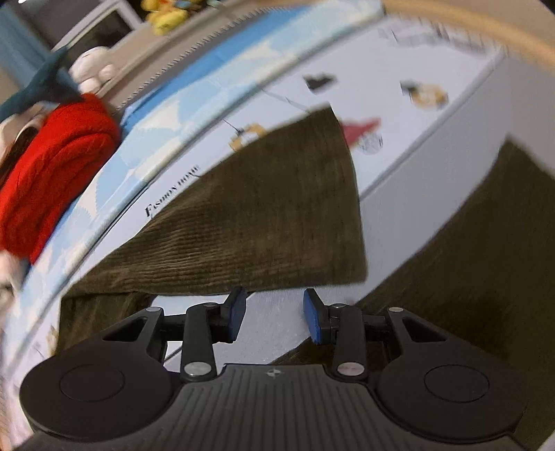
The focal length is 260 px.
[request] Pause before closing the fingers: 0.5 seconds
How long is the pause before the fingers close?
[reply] 0.5 seconds
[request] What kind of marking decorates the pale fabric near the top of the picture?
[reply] It has a printed pattern of dark and coloured shapes with radiating lines.
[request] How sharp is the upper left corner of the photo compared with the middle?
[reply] The upper left corner is blurrier than the middle.
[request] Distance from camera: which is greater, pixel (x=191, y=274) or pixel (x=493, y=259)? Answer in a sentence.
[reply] Comparing pixel (x=191, y=274) with pixel (x=493, y=259), the object at greater depth is pixel (x=191, y=274).
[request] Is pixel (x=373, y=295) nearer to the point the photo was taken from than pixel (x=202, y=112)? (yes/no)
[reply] yes
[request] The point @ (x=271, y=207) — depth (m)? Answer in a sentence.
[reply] From the viewpoint of this photo, the point @ (x=271, y=207) is 0.295 metres away.
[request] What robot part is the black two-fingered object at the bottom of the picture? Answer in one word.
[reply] Gripper
